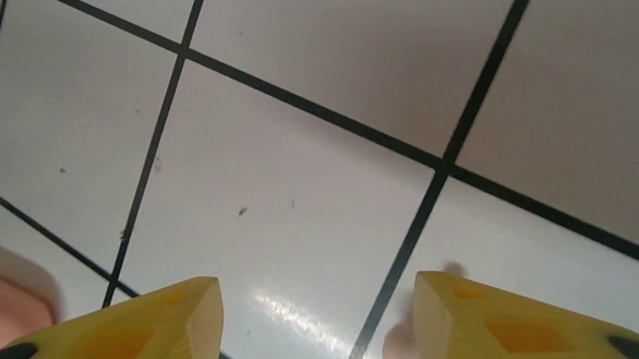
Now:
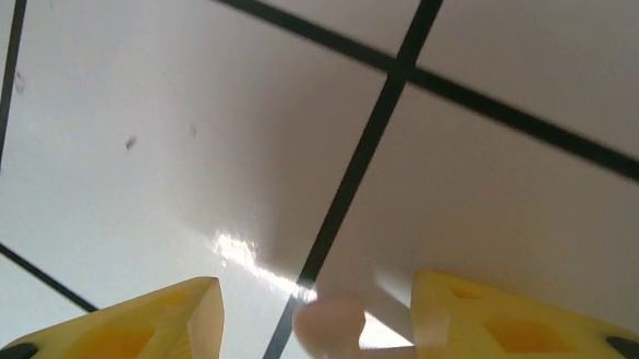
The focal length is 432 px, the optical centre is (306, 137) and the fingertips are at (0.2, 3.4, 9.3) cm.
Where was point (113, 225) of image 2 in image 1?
[222, 272]
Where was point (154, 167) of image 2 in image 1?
[259, 229]
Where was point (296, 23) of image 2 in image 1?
[373, 133]
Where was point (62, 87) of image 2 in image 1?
[191, 169]
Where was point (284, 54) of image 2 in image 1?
[363, 154]
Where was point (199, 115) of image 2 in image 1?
[297, 193]
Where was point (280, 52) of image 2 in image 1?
[361, 153]
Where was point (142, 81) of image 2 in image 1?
[255, 167]
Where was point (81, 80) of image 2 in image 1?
[207, 164]
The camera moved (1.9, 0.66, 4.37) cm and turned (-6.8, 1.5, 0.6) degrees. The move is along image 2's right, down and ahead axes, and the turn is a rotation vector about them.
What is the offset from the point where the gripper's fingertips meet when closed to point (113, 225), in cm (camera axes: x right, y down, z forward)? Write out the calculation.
In image 1: (222, 272)
Lens distortion: small
Without the rotation = (222, 272) rotated by (6.8, -1.5, -0.6) degrees = (214, 219)
Disparity in x = 214 - 113 = 101 px
Pixels from centre = 214 - 306 = -92 px
Depth = (focal length · move right - pixels from centre · move ahead) / disparity = (432 · 1.9 - (-92) · 4.37) / 101 = (820.8 - (-402.04)) / 101 = 1222.84 / 101 = 12.1 cm
Right of the camera = (x - centre x) · depth / focal length = (113 - 306) · 12.1 / 432 = -5.4 cm
Down from the camera = (y - centre y) · depth / focal length = (225 - 137) · 12.1 / 432 = 2.5 cm
Offset = (right, down, depth) - fingertips = (-5.4, 2.5, 12.1) - (0.2, 3.4, 9.3) = (-5.6, -0.9, 2.8) cm
Between the fingers? no
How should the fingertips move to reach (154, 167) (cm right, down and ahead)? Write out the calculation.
In image 1: (259, 229)
Lens distortion: small
Without the rotation = (259, 229) rotated by (6.8, -1.5, -0.6) degrees = (249, 177)
Disparity in x = 249 - 154 = 95 px
Pixels from centre = 249 - 306 = -57 px
Depth = (focal length · move right - pixels from centre · move ahead) / disparity = (432 · 1.9 - (-57) · 4.37) / 95 = (820.8 - (-249.09)) / 95 = 1069.89 / 95 = 11.3 cm
Right of the camera = (x - centre x) · depth / focal length = (154 - 306) · 11.3 / 432 = -4.0 cm
Down from the camera = (y - centre y) · depth / focal length = (167 - 137) · 11.3 / 432 = 0.8 cm
Offset = (right, down, depth) - fingertips = (-4.0, 0.8, 11.3) - (0.2, 3.4, 9.3) = (-4.2, -2.6, 2.0) cm
Between the fingers? no
